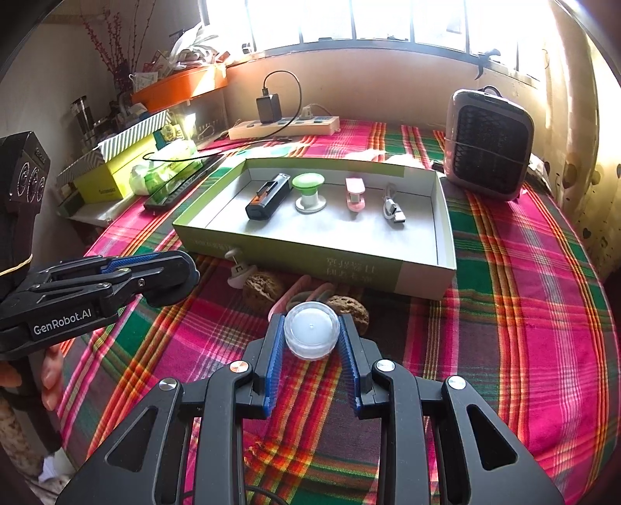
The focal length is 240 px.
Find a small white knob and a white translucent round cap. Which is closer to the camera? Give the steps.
Small white knob: at (237, 268), depth: about 17.9 cm
White translucent round cap: at (311, 336), depth: about 10.8 cm
Depths: 10.8 < 17.9
Closer: white translucent round cap
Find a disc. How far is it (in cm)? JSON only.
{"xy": [171, 289], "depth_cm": 14.1}
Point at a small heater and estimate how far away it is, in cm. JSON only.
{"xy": [487, 144], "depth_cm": 19.5}
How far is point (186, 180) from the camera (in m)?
0.388
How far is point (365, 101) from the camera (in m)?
0.483
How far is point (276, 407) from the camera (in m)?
0.122
